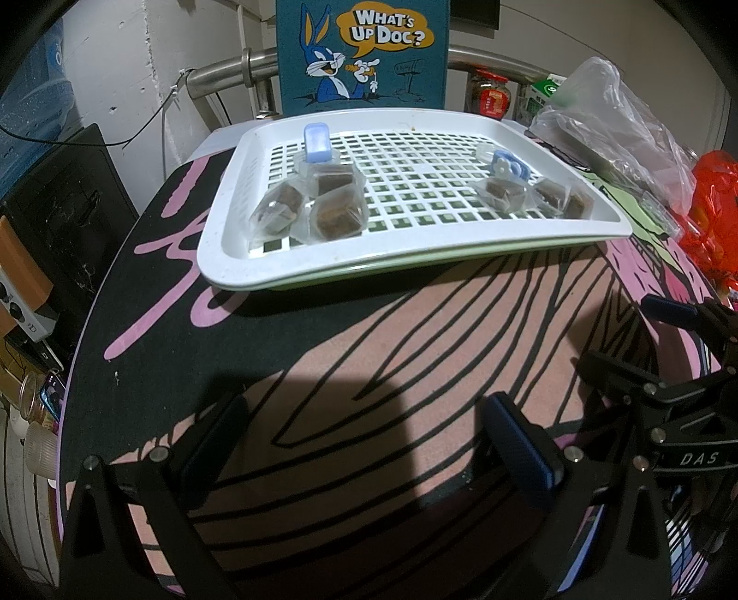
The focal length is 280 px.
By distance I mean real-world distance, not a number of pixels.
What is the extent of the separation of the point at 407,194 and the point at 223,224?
127 mm

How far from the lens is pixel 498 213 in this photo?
0.587 ft

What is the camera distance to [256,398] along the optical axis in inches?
4.54

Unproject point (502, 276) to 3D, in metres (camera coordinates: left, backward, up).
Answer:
(-0.084, -0.159, 0.022)

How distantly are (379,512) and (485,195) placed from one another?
0.196 metres

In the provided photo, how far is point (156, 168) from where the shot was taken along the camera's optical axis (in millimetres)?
315

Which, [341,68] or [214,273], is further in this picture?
[341,68]

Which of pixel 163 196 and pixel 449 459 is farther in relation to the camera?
pixel 163 196

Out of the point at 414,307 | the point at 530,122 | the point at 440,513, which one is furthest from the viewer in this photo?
the point at 530,122

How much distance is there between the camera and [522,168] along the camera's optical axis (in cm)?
20.1

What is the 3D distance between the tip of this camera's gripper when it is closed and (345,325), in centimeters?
3.1

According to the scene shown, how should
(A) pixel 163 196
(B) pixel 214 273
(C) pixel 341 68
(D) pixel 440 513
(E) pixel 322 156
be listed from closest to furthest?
(D) pixel 440 513, (B) pixel 214 273, (E) pixel 322 156, (A) pixel 163 196, (C) pixel 341 68

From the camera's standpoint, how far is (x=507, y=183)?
17.0 centimetres

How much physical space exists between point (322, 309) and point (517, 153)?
0.299 meters

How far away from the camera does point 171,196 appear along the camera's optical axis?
0.232m

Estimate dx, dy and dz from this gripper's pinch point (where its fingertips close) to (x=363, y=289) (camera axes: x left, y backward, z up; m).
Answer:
(0.001, -0.022, 0.047)

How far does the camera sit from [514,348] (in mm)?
130

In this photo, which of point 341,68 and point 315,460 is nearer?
point 315,460

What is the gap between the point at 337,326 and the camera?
0.139 metres

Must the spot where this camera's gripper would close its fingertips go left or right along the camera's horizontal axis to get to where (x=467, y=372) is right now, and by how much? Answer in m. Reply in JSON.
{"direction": "right", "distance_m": 0.047}

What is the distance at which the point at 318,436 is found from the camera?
10.6cm

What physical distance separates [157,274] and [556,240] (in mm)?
261

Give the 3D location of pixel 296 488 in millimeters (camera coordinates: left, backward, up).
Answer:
(27, -93, -69)

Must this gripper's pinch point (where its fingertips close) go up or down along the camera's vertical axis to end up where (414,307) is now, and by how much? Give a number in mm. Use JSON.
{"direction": "up", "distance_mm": 37}

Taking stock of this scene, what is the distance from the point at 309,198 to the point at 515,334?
0.141 meters

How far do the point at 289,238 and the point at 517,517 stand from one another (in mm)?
184

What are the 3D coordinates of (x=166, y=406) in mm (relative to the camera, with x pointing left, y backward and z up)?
(98, -109, -47)
